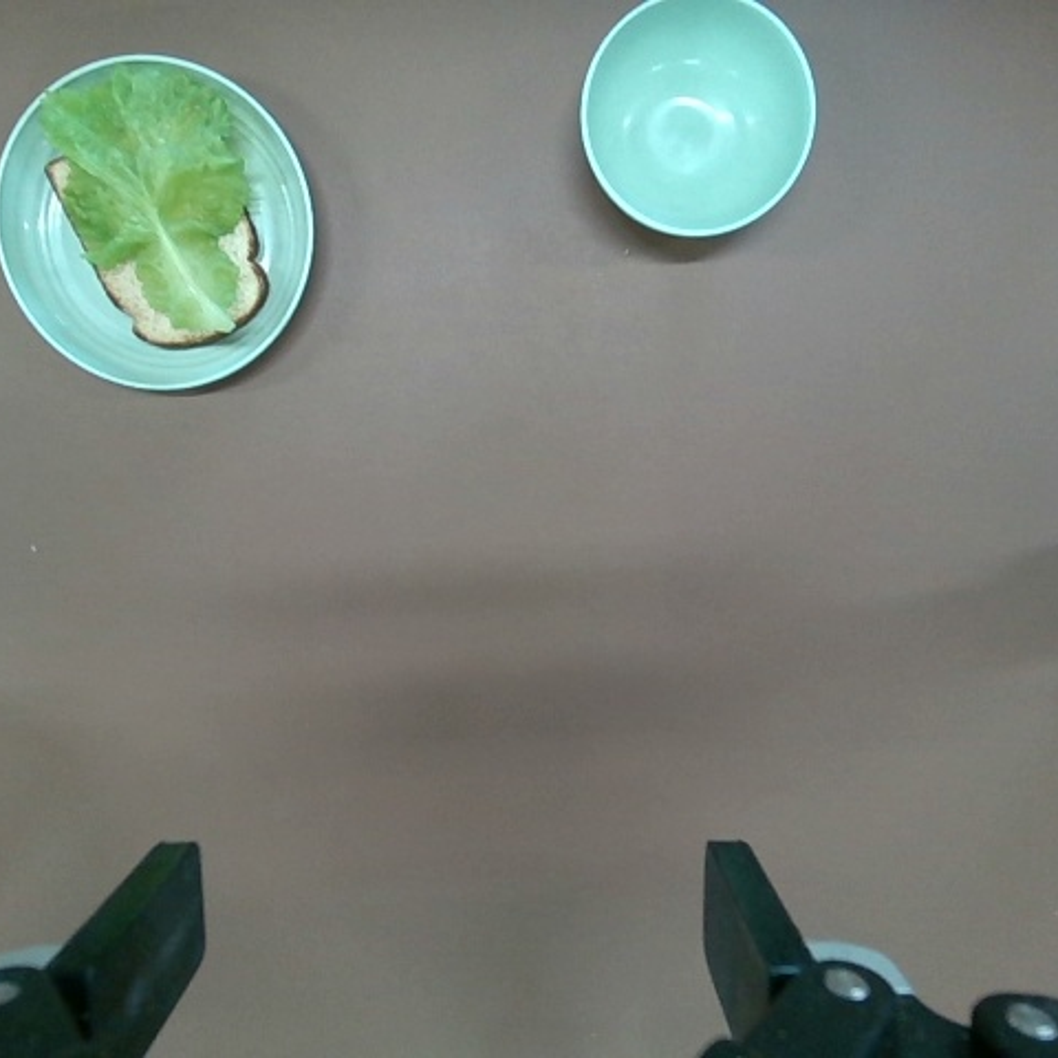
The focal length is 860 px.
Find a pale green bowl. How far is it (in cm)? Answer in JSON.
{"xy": [702, 89], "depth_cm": 51.4}
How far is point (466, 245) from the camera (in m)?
0.55
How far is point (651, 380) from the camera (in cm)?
56.3
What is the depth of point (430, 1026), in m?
0.64
